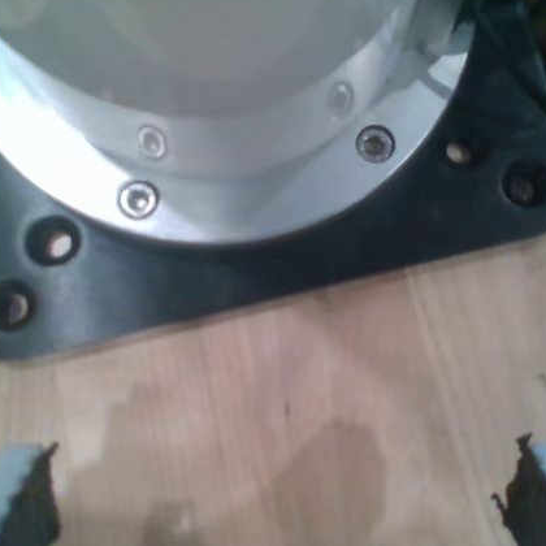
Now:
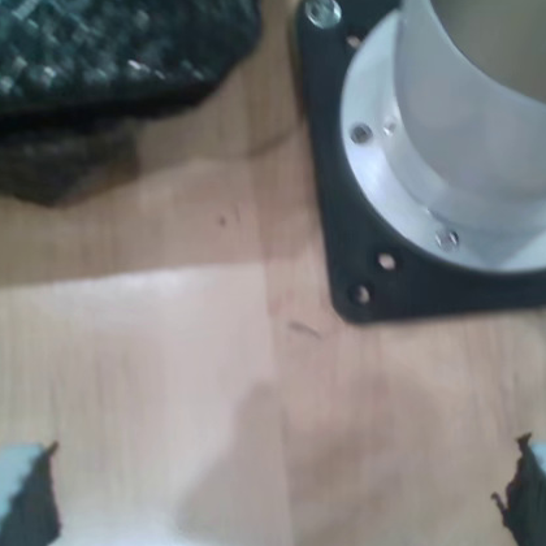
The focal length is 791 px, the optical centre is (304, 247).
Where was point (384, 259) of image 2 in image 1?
[52, 241]
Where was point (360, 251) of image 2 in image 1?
[2, 235]
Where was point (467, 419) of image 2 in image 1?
[210, 493]
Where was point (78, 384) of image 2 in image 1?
out of view
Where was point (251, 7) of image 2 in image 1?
out of view
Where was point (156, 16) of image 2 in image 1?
out of view
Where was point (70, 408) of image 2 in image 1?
out of view
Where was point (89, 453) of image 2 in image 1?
out of view
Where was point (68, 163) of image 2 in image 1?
out of view
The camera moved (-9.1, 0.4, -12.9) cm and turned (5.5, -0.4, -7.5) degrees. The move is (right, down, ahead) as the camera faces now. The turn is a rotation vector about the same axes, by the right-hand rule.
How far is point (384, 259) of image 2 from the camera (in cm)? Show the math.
In image 1: (52, 241)
Lens distortion: small
Corrected for the turn = (52, 241) rotated by (-5.5, 0.4, 7.5) degrees = (56, 284)
Disparity in x = 56 - 384 = -328 px
Pixels from centre = 56 - 304 = -248 px
Depth = (focal length * move right - pixels from centre * move ahead) / disparity = (791 * (-9.1) - (-248) * (-12.9)) / (-328) = (-7198.1 - 3199.2) / (-328) = -10397.3 / (-328) = 31.7 cm
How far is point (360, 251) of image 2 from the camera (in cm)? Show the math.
In image 1: (2, 235)
Lens distortion: small
Corrected for the turn = (2, 235) rotated by (-5.5, 0.4, 7.5) degrees = (7, 272)
Disparity in x = 7 - 360 = -353 px
Pixels from centre = 7 - 304 = -297 px
Depth = (focal length * move right - pixels from centre * move ahead) / disparity = (791 * (-9.1) - (-297) * (-12.9)) / (-353) = (-7198.1 - 3831.3) / (-353) = -11029.4 / (-353) = 31.2 cm
